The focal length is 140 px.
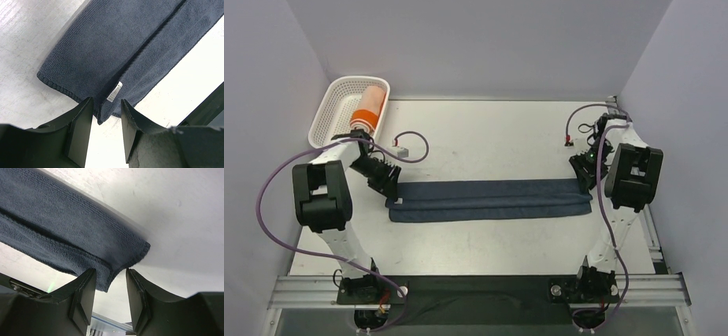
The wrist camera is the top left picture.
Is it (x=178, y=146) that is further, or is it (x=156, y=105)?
(x=156, y=105)

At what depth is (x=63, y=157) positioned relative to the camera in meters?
0.065

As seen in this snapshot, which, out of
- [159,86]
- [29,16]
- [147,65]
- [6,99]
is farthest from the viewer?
[159,86]

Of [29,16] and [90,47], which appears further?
[90,47]

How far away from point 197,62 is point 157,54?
10.6 centimetres

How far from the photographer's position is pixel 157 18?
0.156 meters

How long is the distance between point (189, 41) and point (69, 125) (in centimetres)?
19.9

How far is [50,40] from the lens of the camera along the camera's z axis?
0.402 feet

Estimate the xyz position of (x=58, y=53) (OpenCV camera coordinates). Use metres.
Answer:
(-0.049, -0.030, 0.127)

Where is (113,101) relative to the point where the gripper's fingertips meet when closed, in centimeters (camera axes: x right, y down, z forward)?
(0.8, 0.3, 2.9)

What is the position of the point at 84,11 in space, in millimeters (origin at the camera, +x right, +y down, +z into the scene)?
(-24, -65, 120)

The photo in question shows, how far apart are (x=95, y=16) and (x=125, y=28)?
3.6 centimetres

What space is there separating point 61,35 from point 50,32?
0.034 feet

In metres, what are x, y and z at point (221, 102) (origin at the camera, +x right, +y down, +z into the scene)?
(0.296, 0.045, 0.366)

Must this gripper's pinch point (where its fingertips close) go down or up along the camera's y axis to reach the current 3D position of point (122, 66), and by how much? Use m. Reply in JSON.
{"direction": "up", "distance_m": 0.040}

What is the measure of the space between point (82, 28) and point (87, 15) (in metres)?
0.012

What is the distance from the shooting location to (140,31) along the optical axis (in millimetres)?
155

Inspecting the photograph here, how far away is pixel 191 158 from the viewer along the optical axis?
0.029 m

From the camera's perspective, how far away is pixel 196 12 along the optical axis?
17.3cm

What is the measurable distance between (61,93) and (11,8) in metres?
0.083

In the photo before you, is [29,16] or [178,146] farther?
[29,16]

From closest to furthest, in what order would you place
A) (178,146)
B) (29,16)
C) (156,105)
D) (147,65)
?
(178,146) → (29,16) → (147,65) → (156,105)

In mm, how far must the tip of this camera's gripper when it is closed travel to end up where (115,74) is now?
37

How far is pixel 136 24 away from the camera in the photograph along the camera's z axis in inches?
5.86

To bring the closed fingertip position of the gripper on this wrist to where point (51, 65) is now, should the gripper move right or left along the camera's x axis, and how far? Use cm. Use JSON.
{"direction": "left", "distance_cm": 5.1}

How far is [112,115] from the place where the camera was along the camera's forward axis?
206 millimetres

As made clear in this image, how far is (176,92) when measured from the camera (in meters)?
0.251
